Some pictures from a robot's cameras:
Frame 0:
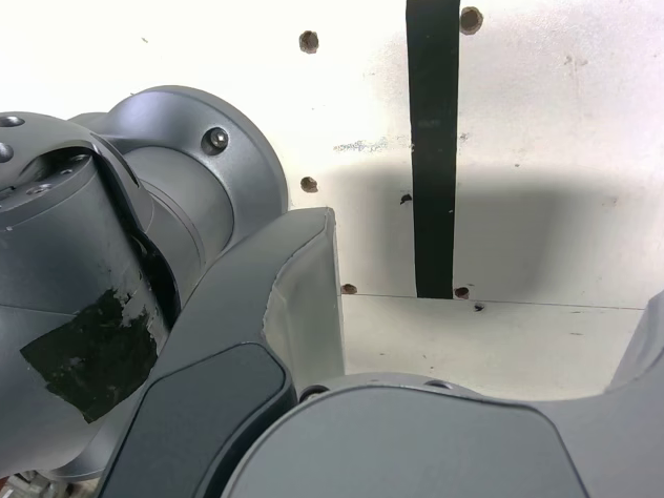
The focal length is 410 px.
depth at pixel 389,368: 11 inches
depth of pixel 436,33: 6 inches
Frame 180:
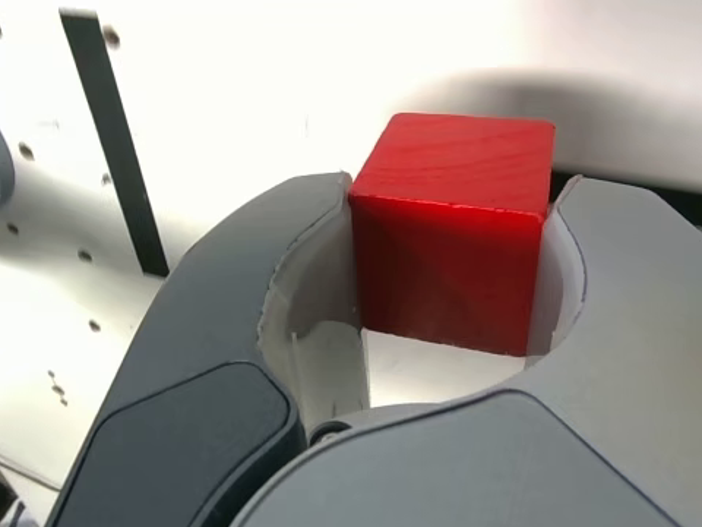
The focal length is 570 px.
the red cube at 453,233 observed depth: 4 inches
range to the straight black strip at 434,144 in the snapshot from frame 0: 7 inches
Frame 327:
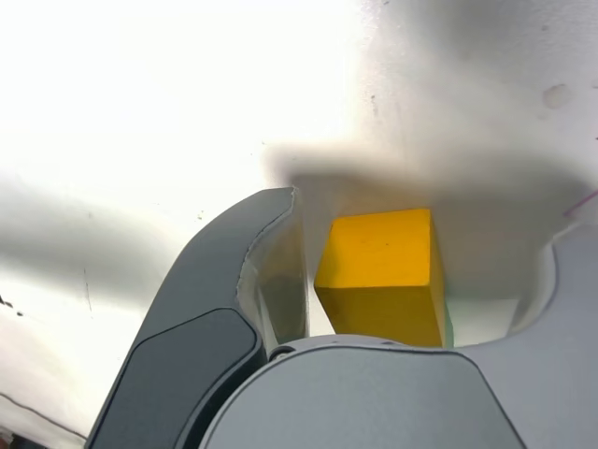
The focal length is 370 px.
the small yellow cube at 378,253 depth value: 5 inches
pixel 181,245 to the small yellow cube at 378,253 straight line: 5 inches
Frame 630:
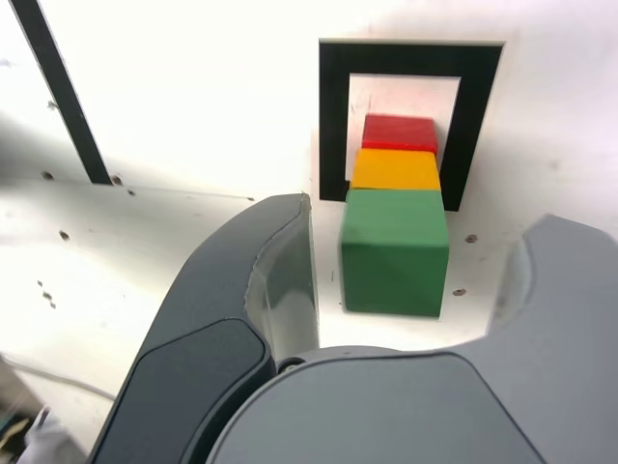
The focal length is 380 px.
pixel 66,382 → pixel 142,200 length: 17 inches
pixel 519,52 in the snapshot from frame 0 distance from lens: 6 inches
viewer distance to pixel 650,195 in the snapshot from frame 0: 7 inches
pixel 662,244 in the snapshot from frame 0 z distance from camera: 7 inches
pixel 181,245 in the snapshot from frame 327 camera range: 8 inches
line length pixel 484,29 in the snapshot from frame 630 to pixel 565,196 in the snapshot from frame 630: 5 inches
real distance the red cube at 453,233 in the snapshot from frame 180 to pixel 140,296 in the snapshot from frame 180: 11 inches
